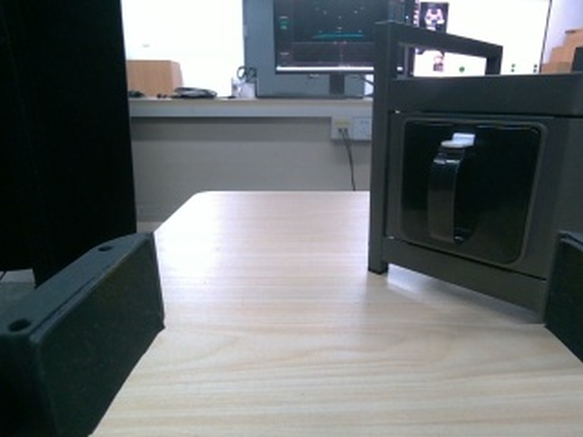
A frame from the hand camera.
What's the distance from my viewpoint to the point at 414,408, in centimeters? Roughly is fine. approx. 14 centimeters
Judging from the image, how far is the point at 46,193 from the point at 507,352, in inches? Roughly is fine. approx. 54 inches
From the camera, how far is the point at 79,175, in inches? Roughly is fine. approx. 48 inches
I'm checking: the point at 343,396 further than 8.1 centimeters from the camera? yes
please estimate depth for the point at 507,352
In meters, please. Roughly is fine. approx. 0.17 meters
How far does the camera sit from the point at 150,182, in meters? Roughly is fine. approx. 1.66 meters
